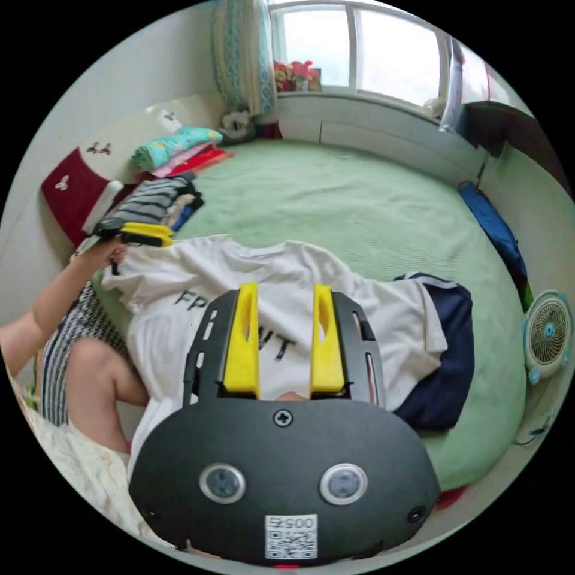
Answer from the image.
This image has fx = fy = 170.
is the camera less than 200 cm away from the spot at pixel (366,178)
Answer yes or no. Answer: yes
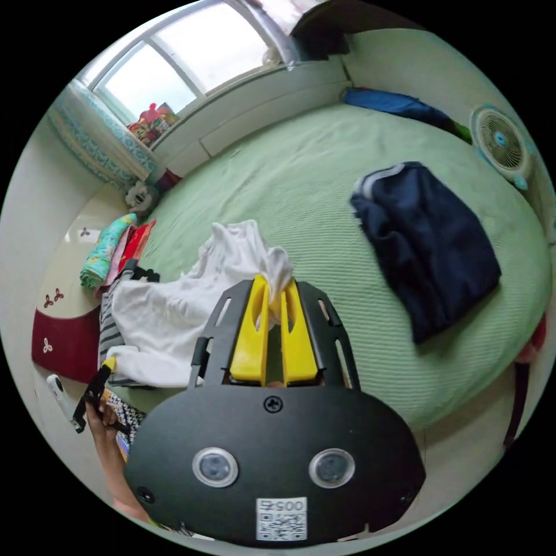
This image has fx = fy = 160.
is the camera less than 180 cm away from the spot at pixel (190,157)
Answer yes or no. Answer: yes
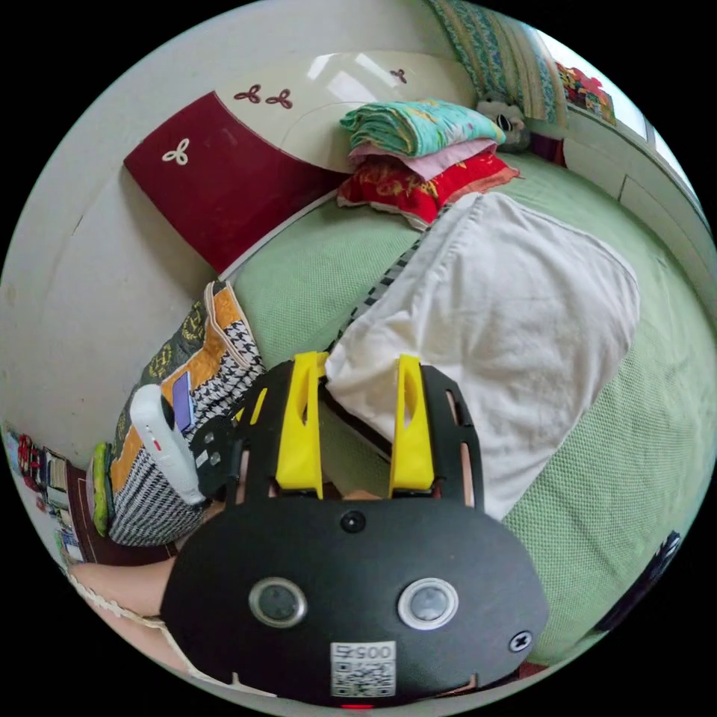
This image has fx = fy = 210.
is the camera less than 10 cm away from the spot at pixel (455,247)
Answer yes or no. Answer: no
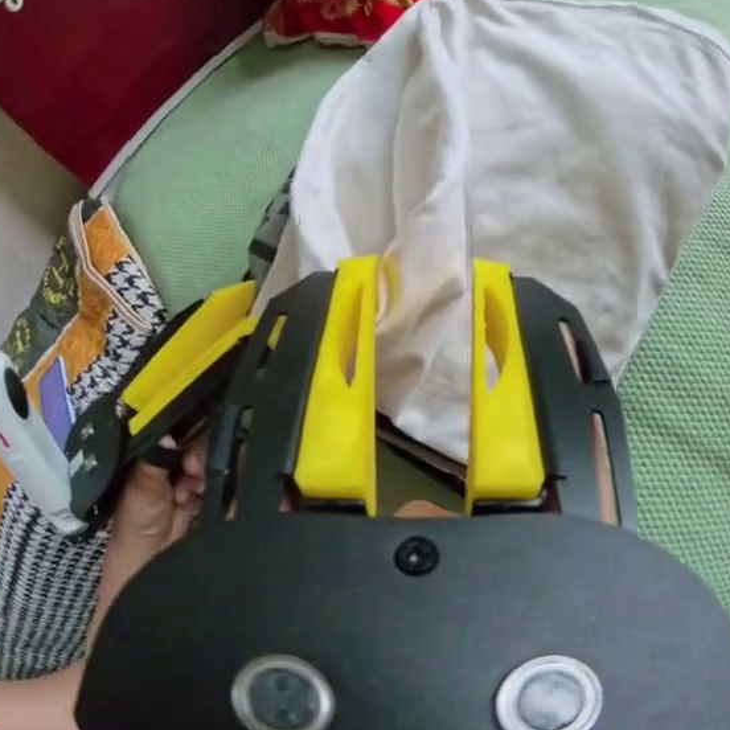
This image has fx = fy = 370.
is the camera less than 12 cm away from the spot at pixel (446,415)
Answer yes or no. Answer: no
